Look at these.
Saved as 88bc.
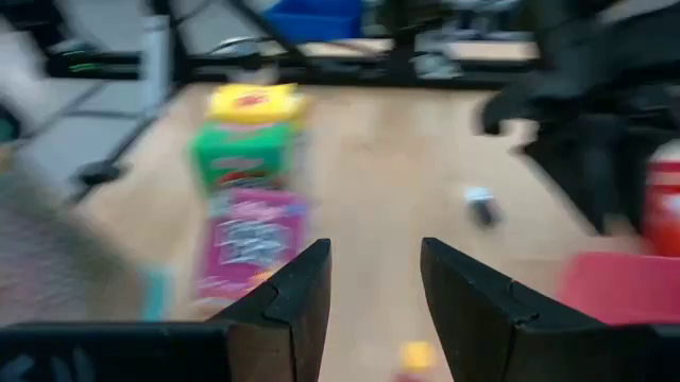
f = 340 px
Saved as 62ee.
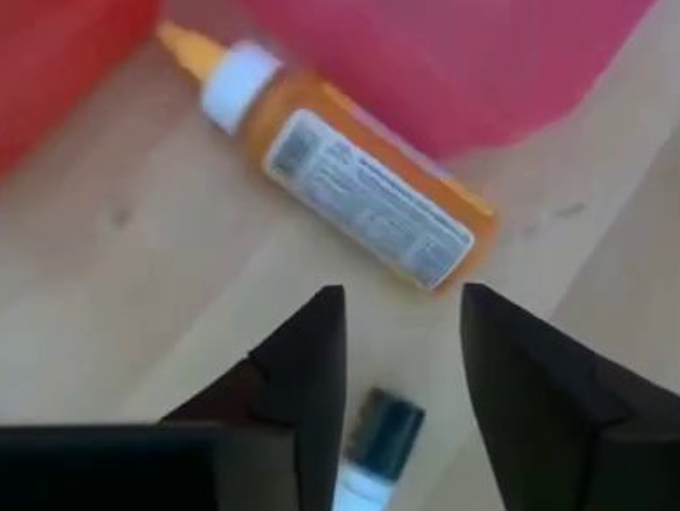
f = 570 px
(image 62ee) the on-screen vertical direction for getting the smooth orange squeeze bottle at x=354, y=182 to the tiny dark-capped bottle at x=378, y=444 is down
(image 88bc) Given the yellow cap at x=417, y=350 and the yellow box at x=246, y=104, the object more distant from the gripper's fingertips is the yellow box.
